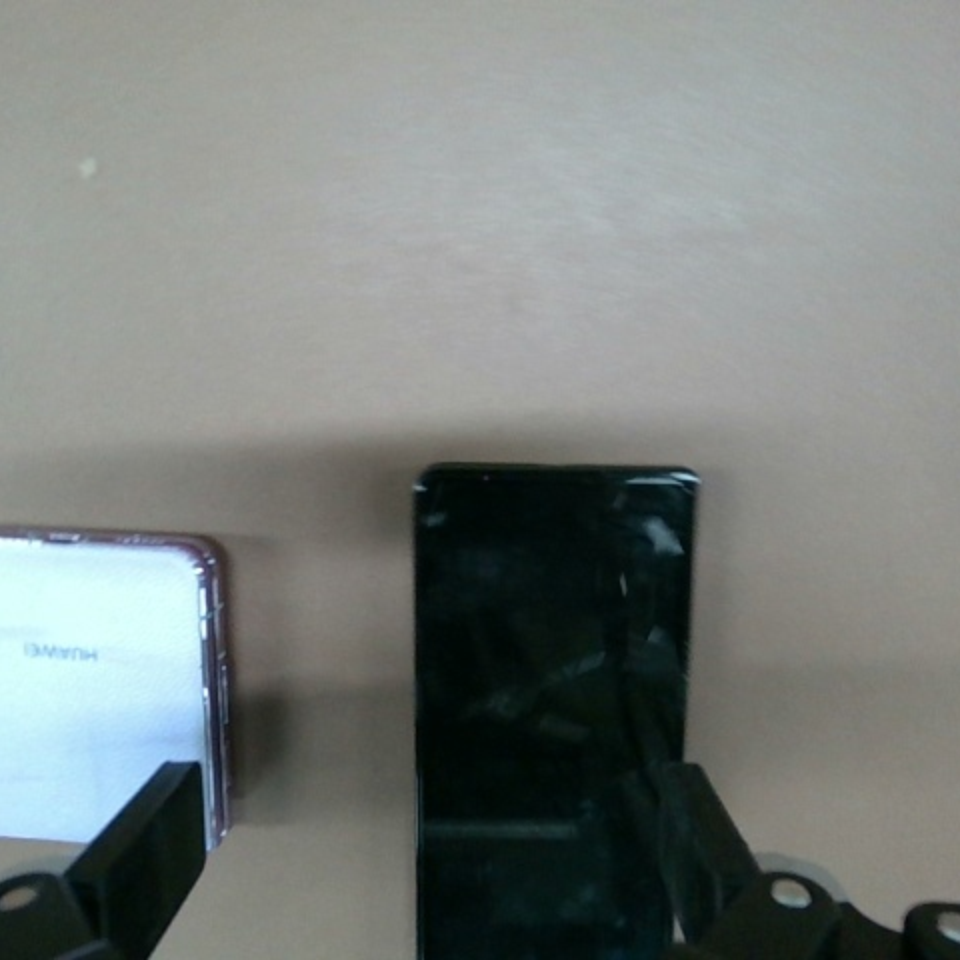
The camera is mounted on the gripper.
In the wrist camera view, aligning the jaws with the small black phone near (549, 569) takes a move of 0.027 m to the right and 0.040 m up.
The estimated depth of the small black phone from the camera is 0.193 m.
